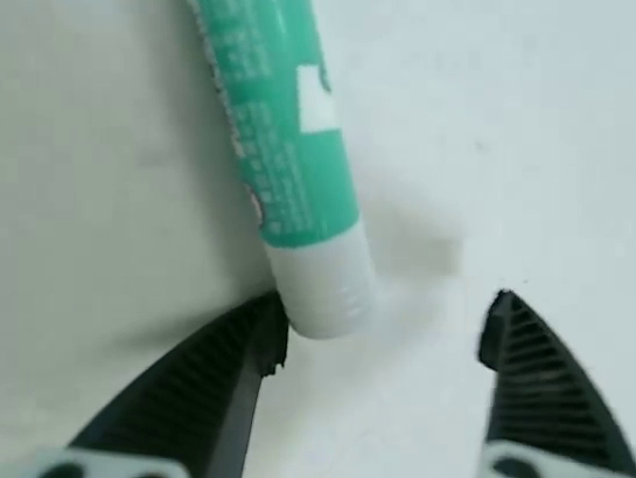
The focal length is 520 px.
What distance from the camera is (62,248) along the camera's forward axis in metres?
0.126

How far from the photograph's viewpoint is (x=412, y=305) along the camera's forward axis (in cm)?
15.6

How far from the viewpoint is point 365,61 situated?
0.128 meters

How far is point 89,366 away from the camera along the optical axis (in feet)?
0.447

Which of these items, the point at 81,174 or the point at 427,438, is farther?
the point at 427,438

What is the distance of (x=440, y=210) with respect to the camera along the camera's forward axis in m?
0.148

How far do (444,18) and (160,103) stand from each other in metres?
0.072

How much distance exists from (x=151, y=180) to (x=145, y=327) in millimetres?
39

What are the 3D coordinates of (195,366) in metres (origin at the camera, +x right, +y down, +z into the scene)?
(-0.023, 0.024, 0.101)

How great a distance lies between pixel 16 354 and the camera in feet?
0.429

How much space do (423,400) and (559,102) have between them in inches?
3.88

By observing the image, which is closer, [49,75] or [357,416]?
[49,75]

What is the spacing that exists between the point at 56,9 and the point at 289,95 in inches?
2.07

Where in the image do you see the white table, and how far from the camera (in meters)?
[550,98], 0.145 meters

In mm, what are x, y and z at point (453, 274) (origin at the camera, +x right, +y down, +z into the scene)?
(40, 10, 156)

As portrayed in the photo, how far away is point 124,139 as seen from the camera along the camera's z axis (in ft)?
0.400

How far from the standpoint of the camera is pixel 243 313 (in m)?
0.122

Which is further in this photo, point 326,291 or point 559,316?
point 559,316
